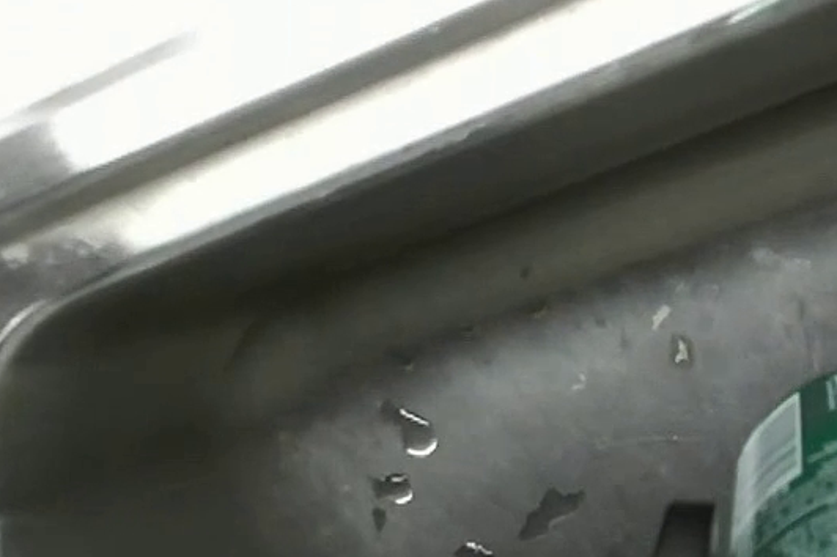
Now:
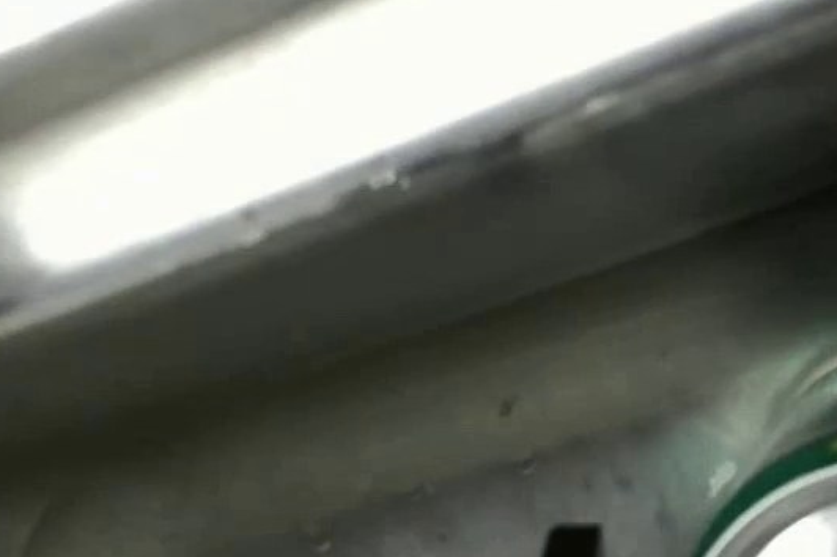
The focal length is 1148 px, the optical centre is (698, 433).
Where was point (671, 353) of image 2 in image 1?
[626, 235]
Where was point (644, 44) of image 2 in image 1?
[580, 72]
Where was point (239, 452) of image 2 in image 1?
[356, 304]
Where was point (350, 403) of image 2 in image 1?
[426, 271]
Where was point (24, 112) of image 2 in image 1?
[305, 104]
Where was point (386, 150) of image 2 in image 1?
[468, 119]
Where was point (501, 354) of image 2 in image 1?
[520, 238]
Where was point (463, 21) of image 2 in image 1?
[502, 62]
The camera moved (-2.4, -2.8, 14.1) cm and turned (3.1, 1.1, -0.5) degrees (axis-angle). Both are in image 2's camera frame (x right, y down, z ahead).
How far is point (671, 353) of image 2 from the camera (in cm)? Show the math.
In image 1: (626, 235)
Lens distortion: small
Without the rotation = (626, 235) rotated by (-3.1, -1.1, 0.5) degrees = (606, 297)
Disparity in x = 606 - 671 = -65 px
Pixels from centre = 606 - 698 = -92 px
Depth = (focal length * move right - pixels from centre * move ahead) / disparity = (1148 * (-2.4) - (-92) * 14.1) / (-65) = (-2755.2 - (-1297.2)) / (-65) = -1458 / (-65) = 22.4 cm
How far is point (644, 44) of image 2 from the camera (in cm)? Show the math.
In image 1: (580, 72)
Lens distortion: small
Without the rotation = (580, 72) rotated by (-3.1, -1.1, 0.5) degrees = (563, 137)
Disparity in y = 137 - 44 = 93 px
Pixels from centre = 137 - 433 = -296 px
Depth = (focal length * move down - pixels from centre * move ahead) / disparity = (1148 * (-2.8) - (-296) * 14.1) / 93 = (-3214.4 - (-4173.6)) / 93 = 959.2 / 93 = 10.3 cm
